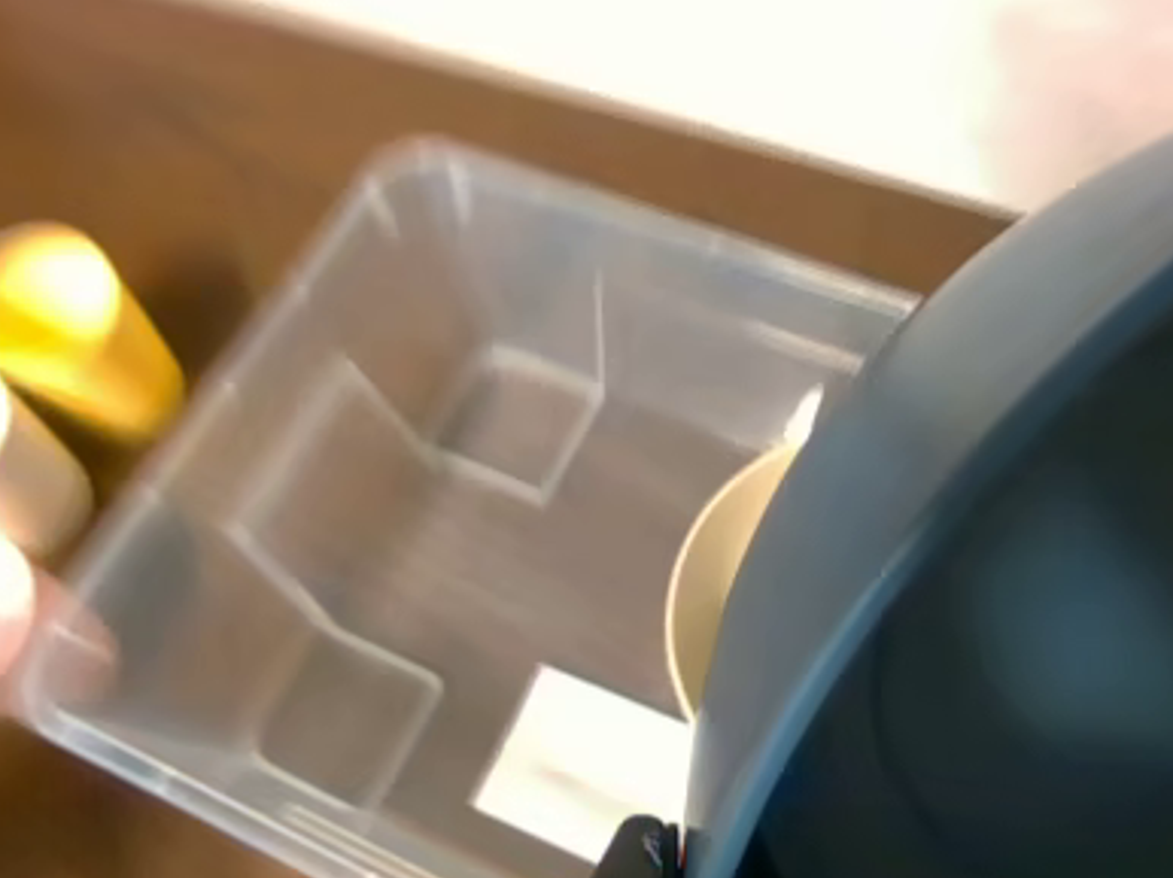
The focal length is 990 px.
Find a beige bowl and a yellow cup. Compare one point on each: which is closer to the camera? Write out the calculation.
Beige bowl: at (730, 514), depth: about 39.3 cm
Yellow cup: at (41, 311), depth: about 49.1 cm
Compare the depths: 39.3 < 49.1
Closer: beige bowl
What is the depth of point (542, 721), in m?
0.45
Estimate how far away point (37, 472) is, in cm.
47.3
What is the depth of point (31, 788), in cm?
45.9
